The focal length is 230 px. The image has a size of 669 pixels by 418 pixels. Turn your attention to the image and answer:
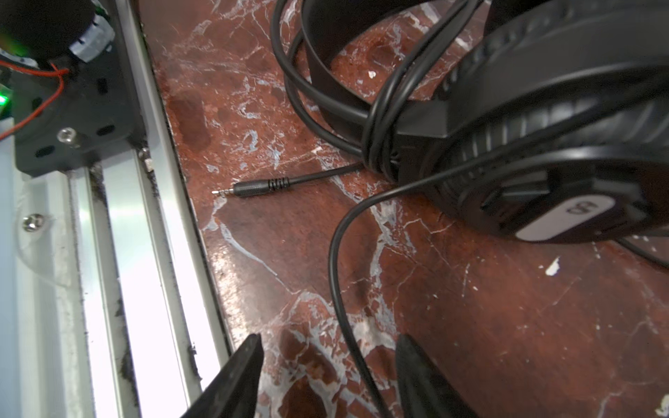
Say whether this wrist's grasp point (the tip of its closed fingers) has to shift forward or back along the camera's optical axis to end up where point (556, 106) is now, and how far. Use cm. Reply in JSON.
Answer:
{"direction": "back", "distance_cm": 2.6}

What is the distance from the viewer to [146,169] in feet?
0.507

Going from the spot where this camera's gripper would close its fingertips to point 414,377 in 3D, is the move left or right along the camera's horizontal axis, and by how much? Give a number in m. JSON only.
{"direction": "right", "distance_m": 0.029}

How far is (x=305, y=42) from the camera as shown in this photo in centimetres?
12.6

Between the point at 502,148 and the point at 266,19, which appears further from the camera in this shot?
the point at 266,19

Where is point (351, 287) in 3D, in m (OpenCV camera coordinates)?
(0.014, 0.040, 0.131)

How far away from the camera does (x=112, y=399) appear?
114 millimetres

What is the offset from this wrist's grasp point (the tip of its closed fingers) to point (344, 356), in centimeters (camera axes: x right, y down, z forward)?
(1.1, 2.0, 2.6)

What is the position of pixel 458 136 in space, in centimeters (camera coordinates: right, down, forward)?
(4.9, -2.6, 8.7)

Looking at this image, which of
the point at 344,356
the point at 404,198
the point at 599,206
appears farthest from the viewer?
the point at 404,198

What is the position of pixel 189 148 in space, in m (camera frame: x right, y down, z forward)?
(-0.091, -0.039, 0.158)

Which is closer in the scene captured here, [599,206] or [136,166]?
[599,206]

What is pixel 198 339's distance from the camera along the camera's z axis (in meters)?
0.123

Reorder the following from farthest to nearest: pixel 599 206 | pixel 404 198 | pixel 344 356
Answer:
pixel 404 198
pixel 344 356
pixel 599 206

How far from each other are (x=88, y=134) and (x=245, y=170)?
0.324 feet

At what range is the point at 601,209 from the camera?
0.255 ft

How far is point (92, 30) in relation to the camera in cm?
16.3

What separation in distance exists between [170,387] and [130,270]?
0.063m

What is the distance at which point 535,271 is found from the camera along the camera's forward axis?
13.6 cm

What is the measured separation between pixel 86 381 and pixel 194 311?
0.185 feet

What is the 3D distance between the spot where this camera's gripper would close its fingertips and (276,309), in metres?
0.042

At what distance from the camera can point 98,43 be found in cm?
16.5

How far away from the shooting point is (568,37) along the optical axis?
66mm

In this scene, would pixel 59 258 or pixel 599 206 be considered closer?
pixel 599 206

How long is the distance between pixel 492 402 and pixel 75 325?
216 mm

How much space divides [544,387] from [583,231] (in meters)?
0.080

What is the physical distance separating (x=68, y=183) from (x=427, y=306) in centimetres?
22.8
